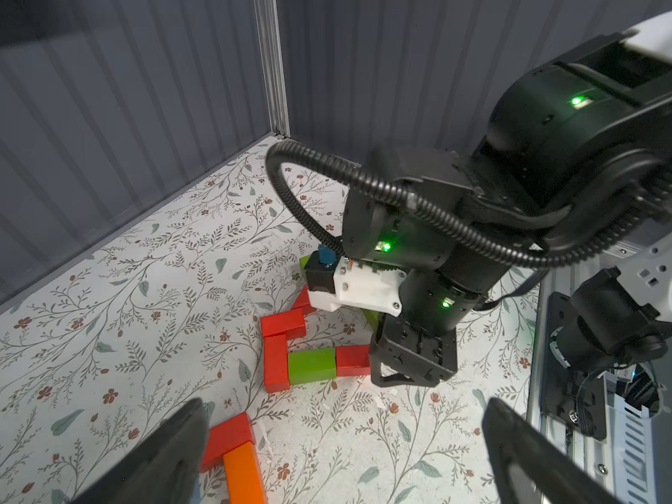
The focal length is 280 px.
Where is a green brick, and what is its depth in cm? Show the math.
Pixel: (311, 366)
Edge pixels: (288, 369), (335, 363)
Size in pixels = √((335 - 288)² + (369 - 363)²) = 47 px
True size ≈ 5.9 cm
Depth = focal length × true size / size in pixels = 280 × 5.9 / 47 = 35.1 cm
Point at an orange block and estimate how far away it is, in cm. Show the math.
Pixel: (244, 476)
Edge pixels: (226, 478), (260, 472)
Size in pixels = √((260 - 226)² + (478 - 472)²) = 35 px
True size ≈ 3.4 cm
Depth = focal length × true size / size in pixels = 280 × 3.4 / 35 = 27.2 cm
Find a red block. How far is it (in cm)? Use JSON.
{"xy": [350, 355], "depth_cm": 37.0}
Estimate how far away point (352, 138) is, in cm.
74.5
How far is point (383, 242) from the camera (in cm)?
16.7
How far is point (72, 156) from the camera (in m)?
0.455
